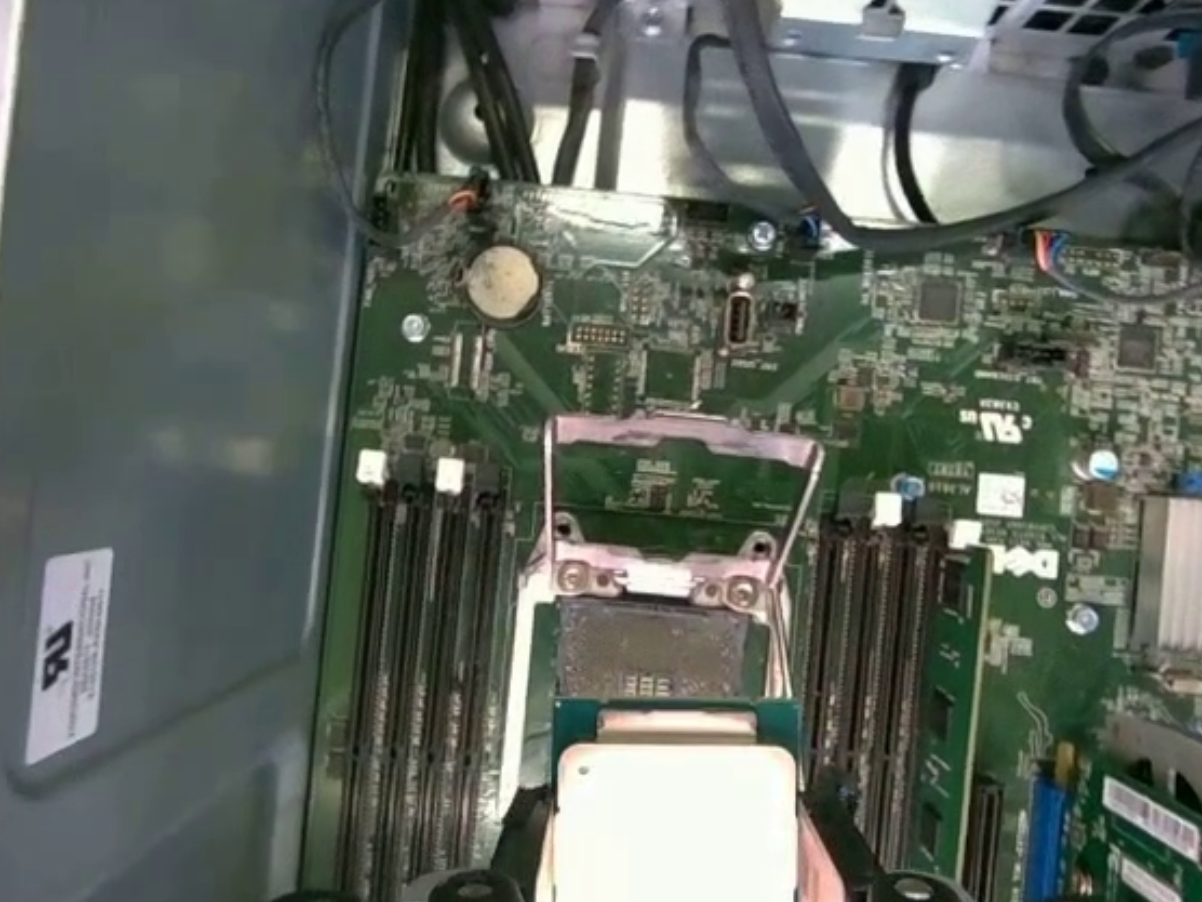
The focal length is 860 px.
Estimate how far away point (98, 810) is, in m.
0.14
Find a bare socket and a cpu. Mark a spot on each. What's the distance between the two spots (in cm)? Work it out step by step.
Bare socket: pixel (640, 641), depth ≈ 23.6 cm
Cpu: pixel (675, 844), depth ≈ 14.9 cm
Offset across the image ≈ 1.9 cm
Depth offset = 23.6 − 14.9 = 8.7 cm
Straight-line distance = √(offset across the image² + depth offset²) = √(1.9² + 8.7²) = 8.9 cm
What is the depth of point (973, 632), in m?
0.21
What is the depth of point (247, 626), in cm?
19.5
